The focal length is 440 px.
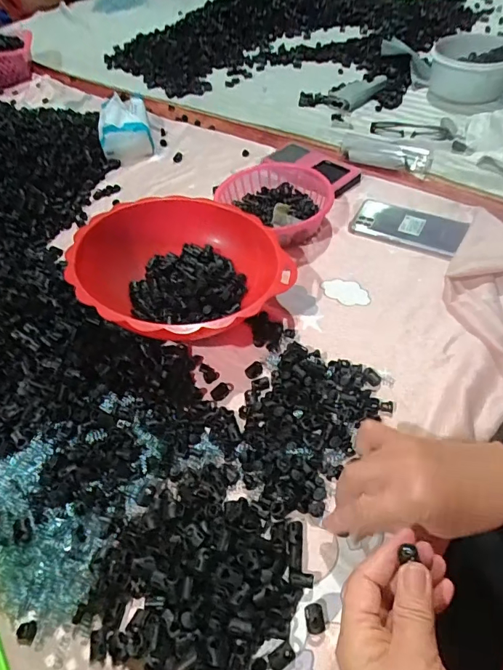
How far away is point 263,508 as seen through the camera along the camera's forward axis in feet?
1.276

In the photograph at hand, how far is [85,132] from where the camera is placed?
858mm

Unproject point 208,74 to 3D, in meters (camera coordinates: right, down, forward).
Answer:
(-0.102, -0.628, 1.071)

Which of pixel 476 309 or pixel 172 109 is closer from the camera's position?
pixel 476 309

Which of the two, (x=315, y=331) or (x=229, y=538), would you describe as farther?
(x=315, y=331)

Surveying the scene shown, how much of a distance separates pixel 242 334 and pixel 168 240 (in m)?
0.178

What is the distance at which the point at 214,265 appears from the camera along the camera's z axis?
582mm

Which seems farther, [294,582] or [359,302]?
[359,302]

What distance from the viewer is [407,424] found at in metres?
0.442

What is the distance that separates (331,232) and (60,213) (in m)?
0.434

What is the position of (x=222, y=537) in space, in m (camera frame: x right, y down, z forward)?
(-0.024, 0.166, 0.365)

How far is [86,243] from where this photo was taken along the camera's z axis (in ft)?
1.678

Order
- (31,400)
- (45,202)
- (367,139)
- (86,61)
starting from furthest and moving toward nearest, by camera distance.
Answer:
1. (86,61)
2. (367,139)
3. (45,202)
4. (31,400)

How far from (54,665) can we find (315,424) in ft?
0.932

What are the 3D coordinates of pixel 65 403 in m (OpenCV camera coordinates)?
(-0.187, 0.069, 0.449)

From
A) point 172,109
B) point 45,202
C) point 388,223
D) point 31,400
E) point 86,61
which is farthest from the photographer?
point 86,61

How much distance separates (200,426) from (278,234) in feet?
0.921

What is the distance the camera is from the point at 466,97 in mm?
913

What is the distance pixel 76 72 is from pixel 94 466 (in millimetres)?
1233

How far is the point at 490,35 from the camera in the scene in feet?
3.874

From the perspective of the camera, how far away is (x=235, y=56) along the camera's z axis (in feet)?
3.663

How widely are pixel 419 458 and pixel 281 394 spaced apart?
157mm

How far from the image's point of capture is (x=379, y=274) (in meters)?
0.572
